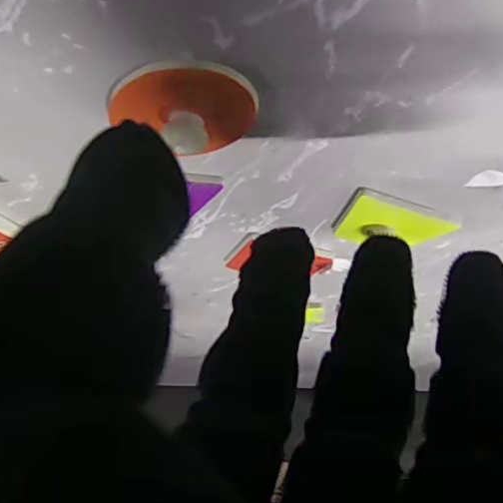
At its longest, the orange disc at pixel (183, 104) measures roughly 4.8 cm.
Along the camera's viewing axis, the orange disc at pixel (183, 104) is 16.4 cm out.
